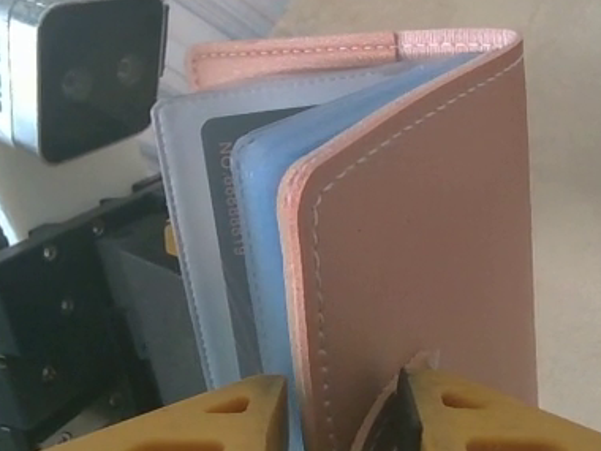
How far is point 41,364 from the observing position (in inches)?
6.48

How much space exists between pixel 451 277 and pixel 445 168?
2.0 centimetres

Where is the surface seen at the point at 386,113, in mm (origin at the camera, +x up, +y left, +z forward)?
(16, -12, 88)

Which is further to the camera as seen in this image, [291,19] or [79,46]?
[291,19]

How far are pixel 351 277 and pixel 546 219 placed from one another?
12.81 inches

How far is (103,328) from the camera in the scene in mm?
176

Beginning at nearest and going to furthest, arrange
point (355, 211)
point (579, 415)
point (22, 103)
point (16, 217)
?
1. point (355, 211)
2. point (22, 103)
3. point (16, 217)
4. point (579, 415)

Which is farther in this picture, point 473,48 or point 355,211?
point 473,48

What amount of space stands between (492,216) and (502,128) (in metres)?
0.017

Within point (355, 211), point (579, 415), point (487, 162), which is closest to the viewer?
point (355, 211)

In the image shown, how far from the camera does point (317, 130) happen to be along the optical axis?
0.095m

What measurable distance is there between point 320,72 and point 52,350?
0.101 m

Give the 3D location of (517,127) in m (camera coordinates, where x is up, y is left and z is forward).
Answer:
(0.020, -0.044, 0.123)

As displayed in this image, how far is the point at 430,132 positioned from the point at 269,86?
0.123ft

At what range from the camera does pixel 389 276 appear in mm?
94

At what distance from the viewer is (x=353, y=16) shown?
619 millimetres

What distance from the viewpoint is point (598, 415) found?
1.045 ft

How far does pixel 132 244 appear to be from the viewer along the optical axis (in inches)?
6.50

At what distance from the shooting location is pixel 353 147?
8.2 centimetres

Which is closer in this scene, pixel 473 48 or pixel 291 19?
pixel 473 48

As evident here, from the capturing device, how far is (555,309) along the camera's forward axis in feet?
1.163

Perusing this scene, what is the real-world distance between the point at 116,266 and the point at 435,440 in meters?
0.116

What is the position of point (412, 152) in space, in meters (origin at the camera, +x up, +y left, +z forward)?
(0.011, -0.017, 0.093)
